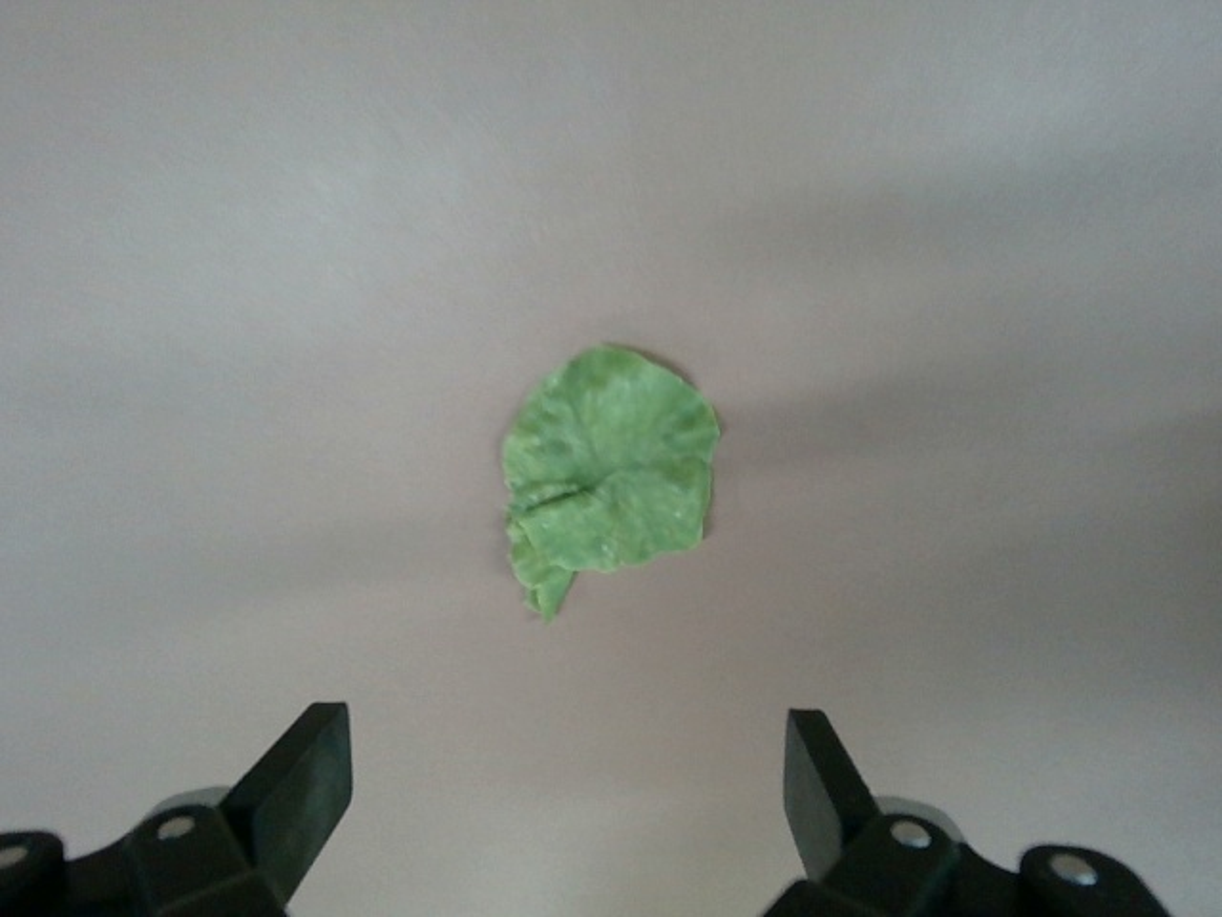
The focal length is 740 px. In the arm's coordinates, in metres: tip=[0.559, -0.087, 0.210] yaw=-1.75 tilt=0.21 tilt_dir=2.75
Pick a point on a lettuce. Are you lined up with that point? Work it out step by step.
Lettuce: pixel (611, 476)
Spot straight below the gripper: (614, 471)
Error right in the picture ≈ 0.000 m
Error up in the picture ≈ -0.003 m
Picture right, in the arm's axes = (cos(yaw), sin(yaw)) = (cos(-1.75), sin(-1.75)) = (-0.178, -0.984)
Picture up, in the arm's axes = (-sin(yaw), cos(yaw)) = (0.984, -0.178)
Move = error right × picture right + error up × picture up = 0.000 × (-0.178, -0.984) + (-0.003) × (0.984, -0.178) = (-0.003, 0.001) m
New position = tip + move = (0.559, -0.087) + (-0.003, 0.001) = (0.556, -0.086) m
Length of the move = √((-0.003)² + 0.001²) = 0.003 m
Lined up (within 0.02 m)? 0.003 < 0.02, so yes
